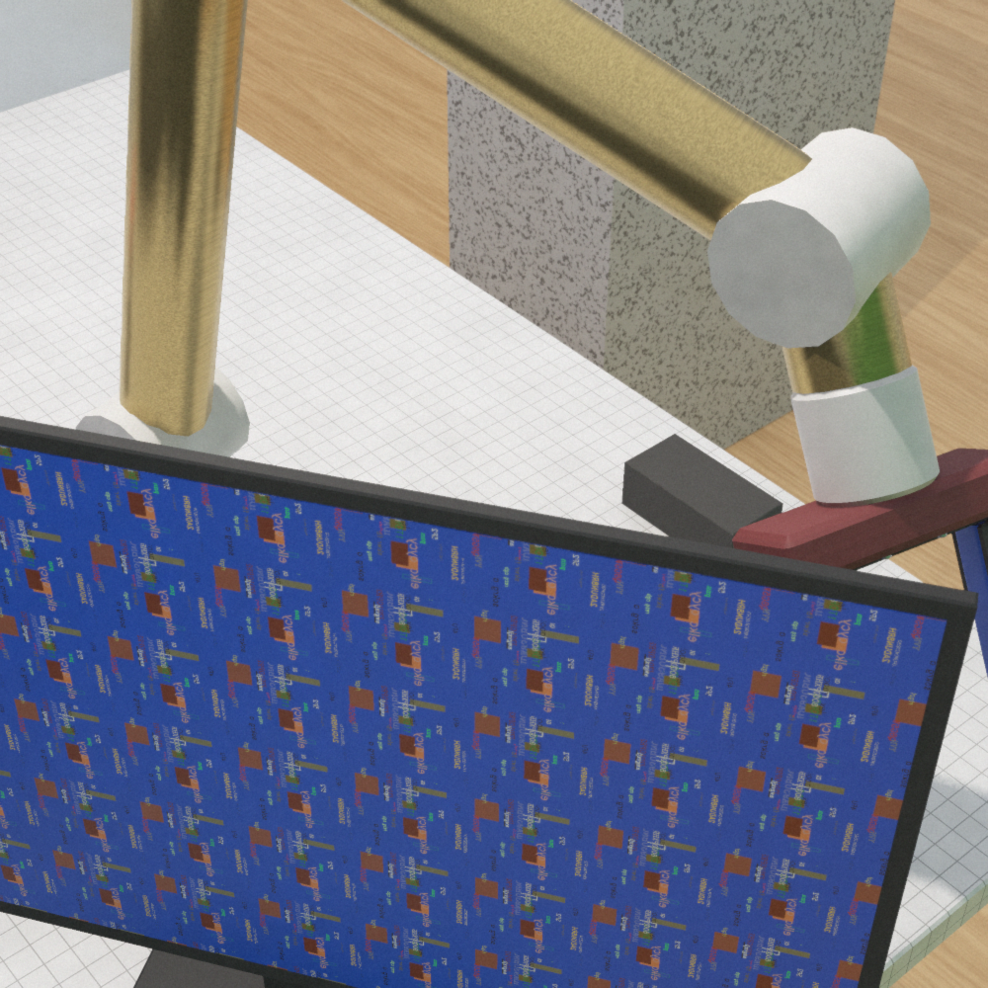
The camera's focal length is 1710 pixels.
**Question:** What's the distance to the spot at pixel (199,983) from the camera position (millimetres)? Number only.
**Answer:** 933

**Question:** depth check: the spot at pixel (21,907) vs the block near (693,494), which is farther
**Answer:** block near (693,494)

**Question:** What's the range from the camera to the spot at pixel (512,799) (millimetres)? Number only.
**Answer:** 720

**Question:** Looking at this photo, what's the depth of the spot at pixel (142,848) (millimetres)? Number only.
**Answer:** 817

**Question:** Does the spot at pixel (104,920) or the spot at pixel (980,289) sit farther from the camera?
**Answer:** spot at pixel (980,289)

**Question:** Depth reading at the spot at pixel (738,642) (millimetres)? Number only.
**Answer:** 629

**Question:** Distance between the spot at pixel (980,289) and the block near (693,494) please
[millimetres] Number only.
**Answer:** 1949

